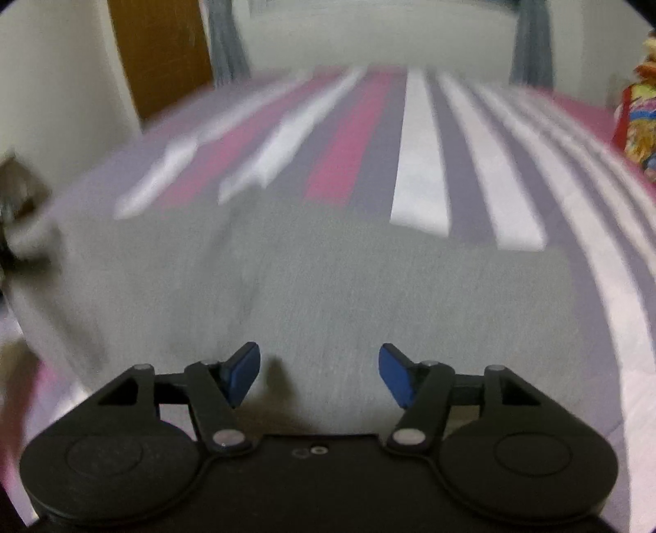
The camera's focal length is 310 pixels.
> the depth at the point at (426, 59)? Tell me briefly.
It's 1393 mm away.
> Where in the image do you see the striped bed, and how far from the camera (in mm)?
(417, 163), 354 mm
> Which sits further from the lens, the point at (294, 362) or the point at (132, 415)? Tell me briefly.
I think the point at (294, 362).
